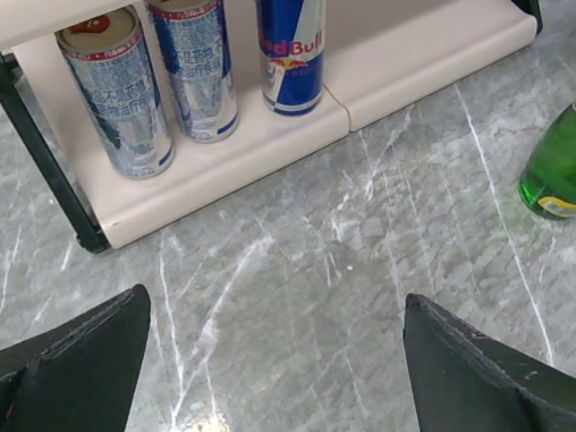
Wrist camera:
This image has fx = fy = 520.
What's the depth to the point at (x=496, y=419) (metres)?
About 0.081 metres.
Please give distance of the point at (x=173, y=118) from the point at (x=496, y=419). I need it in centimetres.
About 41.0 centimetres.
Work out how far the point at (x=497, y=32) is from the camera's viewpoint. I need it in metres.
About 0.512 metres.
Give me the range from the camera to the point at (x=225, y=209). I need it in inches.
About 17.4 inches.
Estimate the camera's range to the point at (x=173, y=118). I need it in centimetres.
About 45.2 centimetres.
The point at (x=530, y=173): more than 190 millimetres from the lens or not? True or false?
True.
